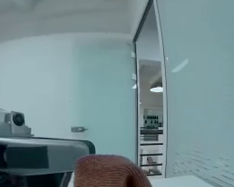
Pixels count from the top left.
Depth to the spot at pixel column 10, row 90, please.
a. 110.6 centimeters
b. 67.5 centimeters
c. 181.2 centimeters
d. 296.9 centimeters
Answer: c. 181.2 centimeters
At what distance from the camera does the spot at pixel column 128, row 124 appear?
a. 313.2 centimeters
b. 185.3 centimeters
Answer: b. 185.3 centimeters
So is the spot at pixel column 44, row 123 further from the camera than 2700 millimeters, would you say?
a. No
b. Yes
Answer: a. No
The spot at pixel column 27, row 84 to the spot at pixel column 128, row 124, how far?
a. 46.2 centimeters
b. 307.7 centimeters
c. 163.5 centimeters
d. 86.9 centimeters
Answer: c. 163.5 centimeters
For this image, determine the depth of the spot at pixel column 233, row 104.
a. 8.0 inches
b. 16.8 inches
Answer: b. 16.8 inches
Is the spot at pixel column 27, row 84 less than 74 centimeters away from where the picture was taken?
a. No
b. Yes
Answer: a. No
